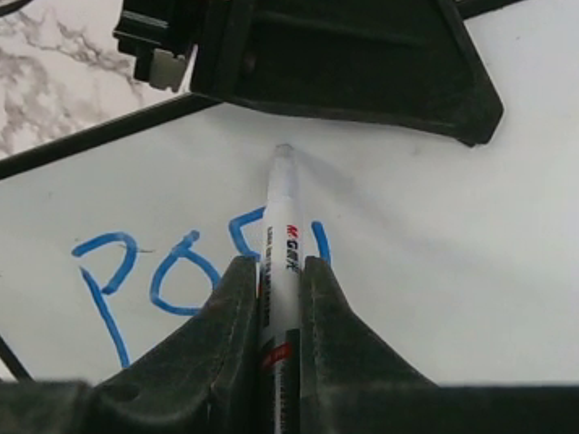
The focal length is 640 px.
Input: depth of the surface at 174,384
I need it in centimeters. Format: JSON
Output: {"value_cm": 8.1}
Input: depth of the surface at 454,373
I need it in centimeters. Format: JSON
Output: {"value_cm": 22.4}
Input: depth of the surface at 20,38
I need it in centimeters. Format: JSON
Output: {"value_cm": 51.7}
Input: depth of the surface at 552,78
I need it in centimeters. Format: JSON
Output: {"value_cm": 17.2}
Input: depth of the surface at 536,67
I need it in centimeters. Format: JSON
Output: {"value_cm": 17.1}
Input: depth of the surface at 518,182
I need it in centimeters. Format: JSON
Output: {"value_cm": 18.8}
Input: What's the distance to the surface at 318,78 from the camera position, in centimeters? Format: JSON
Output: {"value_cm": 16.1}
